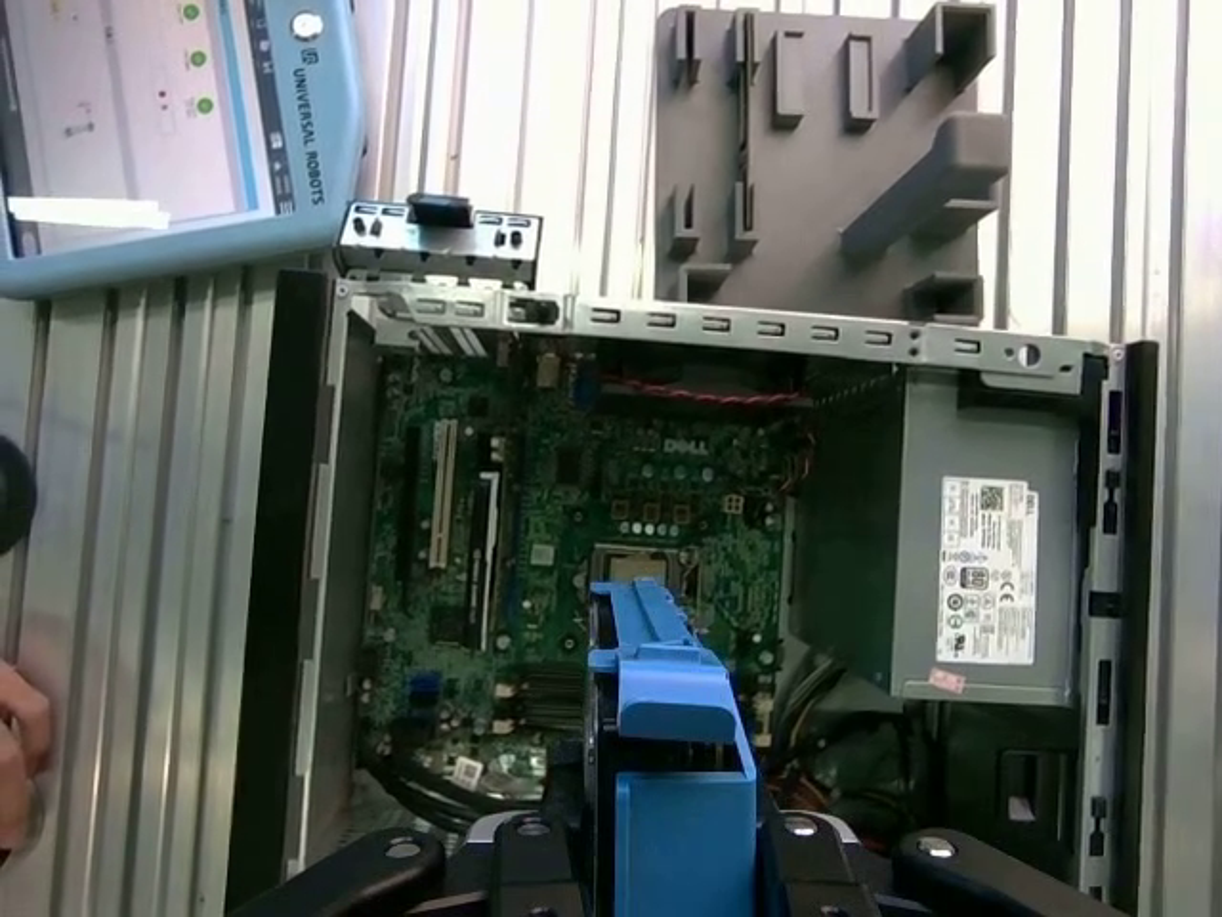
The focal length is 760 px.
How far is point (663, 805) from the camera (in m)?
0.11
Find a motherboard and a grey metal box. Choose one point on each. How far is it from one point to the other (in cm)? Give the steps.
Motherboard: at (613, 476), depth ~ 45.0 cm
Grey metal box: at (867, 597), depth ~ 34.4 cm
Offset across the image ~ 12.8 cm
Depth offset = 45.0 - 34.4 = 10.6 cm
Straight-line distance = sqrt(offset across the image**2 + depth offset**2) = sqrt(12.8**2 + 10.6**2) = 16.6 cm
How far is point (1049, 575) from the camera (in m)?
0.32
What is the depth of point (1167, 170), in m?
0.50
